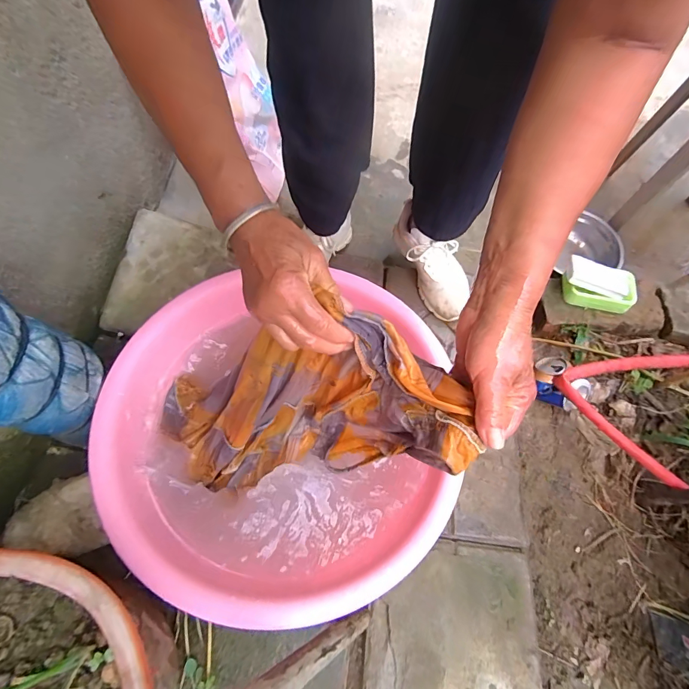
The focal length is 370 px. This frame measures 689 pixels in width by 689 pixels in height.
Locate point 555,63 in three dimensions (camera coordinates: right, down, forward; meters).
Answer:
(0.152, -0.202, 0.270)

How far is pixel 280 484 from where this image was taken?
48.2 centimetres

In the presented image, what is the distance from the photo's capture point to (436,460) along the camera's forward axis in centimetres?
32.4

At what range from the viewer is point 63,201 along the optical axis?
54.2 centimetres

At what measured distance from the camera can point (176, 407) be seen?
0.553 meters

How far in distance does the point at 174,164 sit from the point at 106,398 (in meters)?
0.597

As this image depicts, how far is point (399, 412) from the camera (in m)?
0.359

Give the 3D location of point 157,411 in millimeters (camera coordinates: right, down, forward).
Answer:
(-263, 94, 527)

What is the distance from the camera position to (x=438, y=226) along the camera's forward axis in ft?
2.106

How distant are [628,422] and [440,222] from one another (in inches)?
19.30

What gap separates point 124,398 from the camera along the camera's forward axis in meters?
0.480

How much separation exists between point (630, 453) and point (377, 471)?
0.459 m

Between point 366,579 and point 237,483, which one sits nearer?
point 366,579

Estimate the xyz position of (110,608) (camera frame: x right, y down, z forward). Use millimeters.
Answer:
(-176, 199, 282)

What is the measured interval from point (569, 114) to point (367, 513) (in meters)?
0.456

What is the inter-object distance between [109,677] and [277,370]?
0.269 metres

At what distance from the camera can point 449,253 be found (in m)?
0.713

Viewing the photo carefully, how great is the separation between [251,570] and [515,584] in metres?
0.394

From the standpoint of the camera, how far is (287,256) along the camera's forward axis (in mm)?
287

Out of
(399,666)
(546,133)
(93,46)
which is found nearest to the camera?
(546,133)

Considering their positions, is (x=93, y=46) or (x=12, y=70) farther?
(x=93, y=46)

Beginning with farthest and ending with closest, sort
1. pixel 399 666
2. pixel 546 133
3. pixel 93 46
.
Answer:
pixel 93 46
pixel 399 666
pixel 546 133

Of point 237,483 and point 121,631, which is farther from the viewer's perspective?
point 237,483
